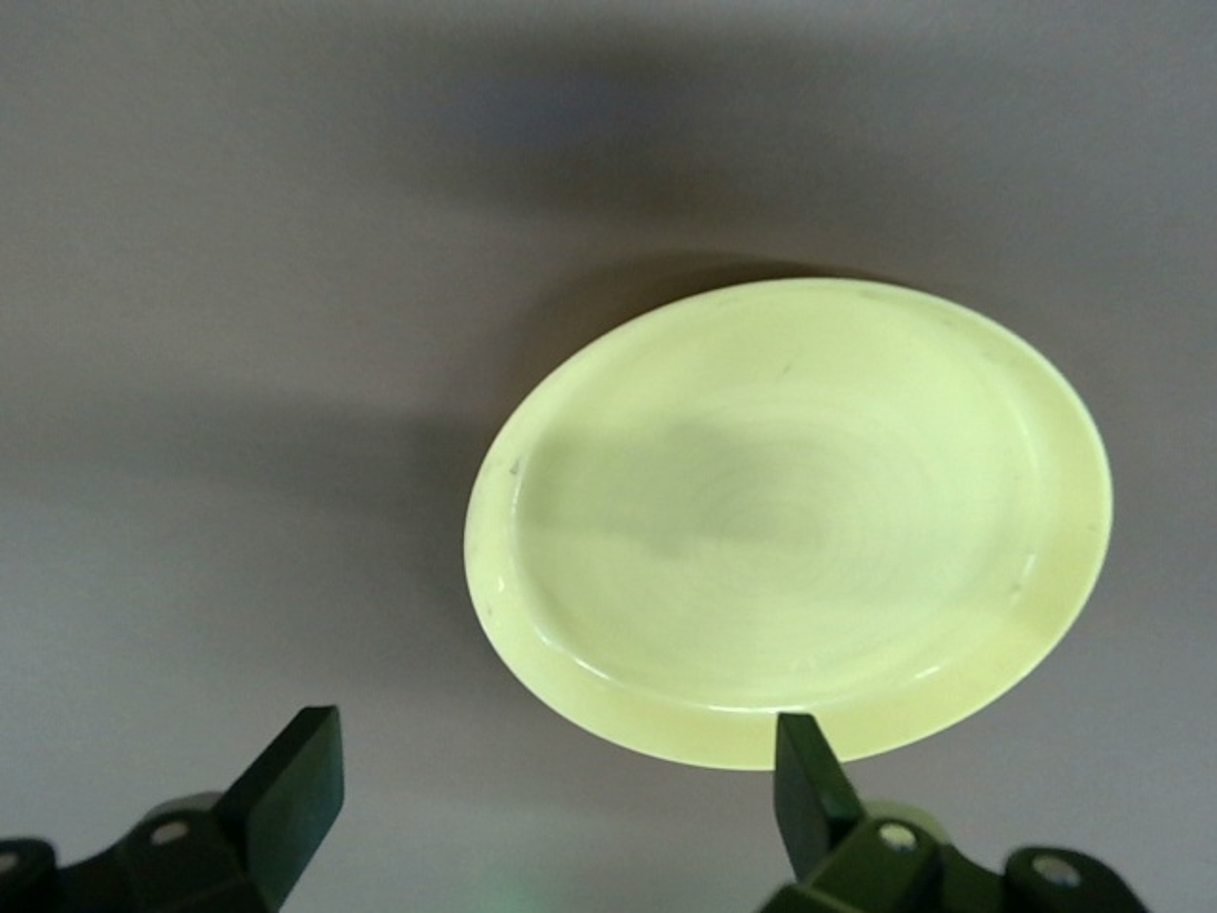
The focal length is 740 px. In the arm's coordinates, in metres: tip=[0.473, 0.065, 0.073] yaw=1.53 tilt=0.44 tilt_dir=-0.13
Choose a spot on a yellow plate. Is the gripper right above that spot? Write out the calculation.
Yellow plate: at (822, 495)
Where the gripper would land: (585, 524)
Gap right in the picture ≈ 0.071 m
Gap up in the picture ≈ 0.011 m
Picture right, in the arm's axes = (cos(yaw), sin(yaw)) = (cos(1.53), sin(1.53)) = (0.041, 0.999)
Picture up, in the arm's axes = (-sin(yaw), cos(yaw)) = (-0.999, 0.041)
Move = gap right × picture right + gap up × picture up = 0.071 × (0.041, 0.999) + 0.011 × (-0.999, 0.041) = (-0.008, 0.071) m
Goal = tip + move = (0.473, 0.065) + (-0.008, 0.071) = (0.465, 0.136) m
Distance to move = √((-0.008)² + 0.071²) = 0.071 m
Lined up (within 0.02 m)? 0.071 ≥ 0.02, so no
